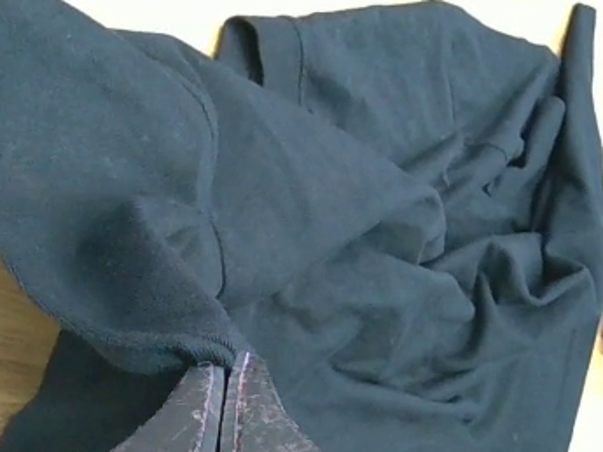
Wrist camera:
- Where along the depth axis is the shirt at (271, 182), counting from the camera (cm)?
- Approximately 25.4cm.
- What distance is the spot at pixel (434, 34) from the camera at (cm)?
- Approximately 40.3cm.
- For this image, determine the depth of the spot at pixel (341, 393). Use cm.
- Approximately 32.7cm.
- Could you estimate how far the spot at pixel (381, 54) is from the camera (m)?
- Approximately 0.370m.
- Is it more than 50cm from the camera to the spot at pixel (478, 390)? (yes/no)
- No.
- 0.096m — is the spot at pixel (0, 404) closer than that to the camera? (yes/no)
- No.
